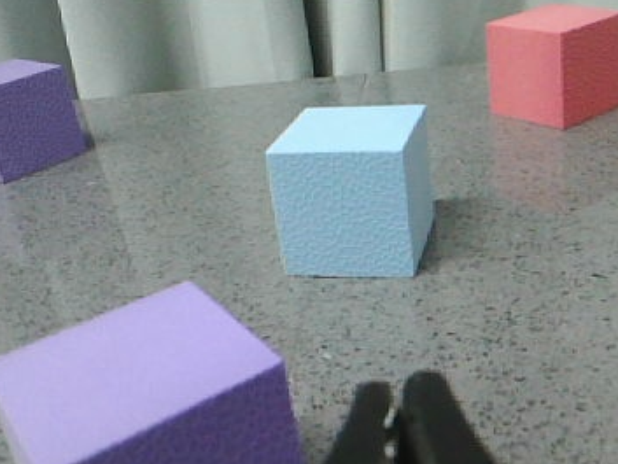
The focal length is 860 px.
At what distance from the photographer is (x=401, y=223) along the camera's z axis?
14.28 inches

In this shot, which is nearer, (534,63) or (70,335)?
(70,335)

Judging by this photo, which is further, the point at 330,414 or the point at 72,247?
the point at 72,247

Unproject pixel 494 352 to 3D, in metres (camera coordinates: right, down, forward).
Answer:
(0.068, 0.044, 0.313)

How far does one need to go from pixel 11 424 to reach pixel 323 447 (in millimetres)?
103

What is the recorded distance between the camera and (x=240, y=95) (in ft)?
2.218

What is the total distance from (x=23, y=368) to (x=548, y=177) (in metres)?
0.299

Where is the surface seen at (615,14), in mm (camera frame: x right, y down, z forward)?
(186, -132, 507)

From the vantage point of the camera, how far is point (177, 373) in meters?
0.222

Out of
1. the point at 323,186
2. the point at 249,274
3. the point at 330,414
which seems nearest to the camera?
the point at 330,414

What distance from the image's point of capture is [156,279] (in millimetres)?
412

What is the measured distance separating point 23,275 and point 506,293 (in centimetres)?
23.3

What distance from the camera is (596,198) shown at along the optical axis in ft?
1.368

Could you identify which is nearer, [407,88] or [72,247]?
[72,247]

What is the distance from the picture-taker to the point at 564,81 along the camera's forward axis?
497 mm

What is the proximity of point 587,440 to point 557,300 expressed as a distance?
0.085 meters

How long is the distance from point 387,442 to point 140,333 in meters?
0.158

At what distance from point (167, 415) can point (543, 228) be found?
0.792ft

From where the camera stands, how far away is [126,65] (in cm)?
72.8

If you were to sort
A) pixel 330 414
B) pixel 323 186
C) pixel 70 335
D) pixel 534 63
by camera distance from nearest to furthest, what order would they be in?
pixel 70 335 → pixel 330 414 → pixel 323 186 → pixel 534 63

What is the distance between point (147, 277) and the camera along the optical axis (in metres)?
0.413

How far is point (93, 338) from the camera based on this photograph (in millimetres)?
244

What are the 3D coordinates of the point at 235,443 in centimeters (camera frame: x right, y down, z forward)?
(-1.8, 5.2, 21.8)
